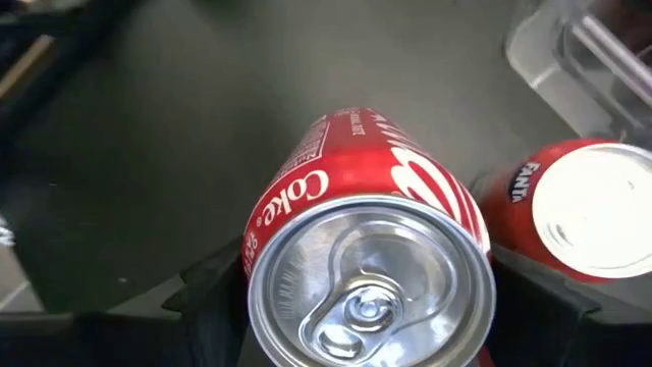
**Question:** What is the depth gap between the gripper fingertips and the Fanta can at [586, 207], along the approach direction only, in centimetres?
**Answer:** It's 2.9 centimetres.

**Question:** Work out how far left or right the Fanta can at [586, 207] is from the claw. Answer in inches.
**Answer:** Close to 3.8 inches right.

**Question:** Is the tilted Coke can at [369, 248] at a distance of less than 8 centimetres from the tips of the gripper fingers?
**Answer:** Yes

